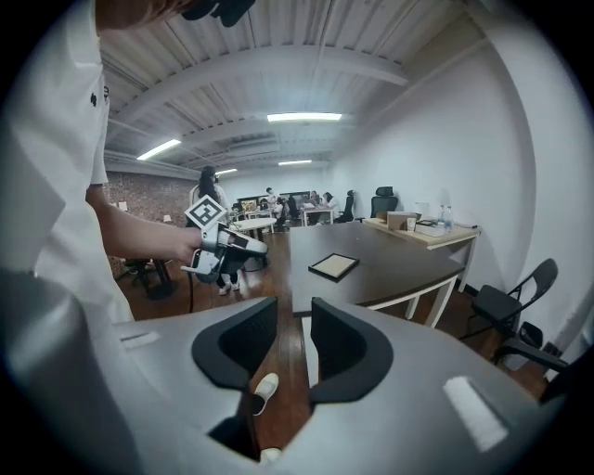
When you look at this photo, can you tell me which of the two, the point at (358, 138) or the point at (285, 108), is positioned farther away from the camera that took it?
The point at (358, 138)
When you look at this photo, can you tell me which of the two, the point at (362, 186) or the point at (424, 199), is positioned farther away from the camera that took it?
The point at (362, 186)
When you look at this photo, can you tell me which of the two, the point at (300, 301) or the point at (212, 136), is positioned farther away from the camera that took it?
The point at (212, 136)
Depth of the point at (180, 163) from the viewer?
3.51 meters
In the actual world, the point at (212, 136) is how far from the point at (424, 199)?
3.89 meters
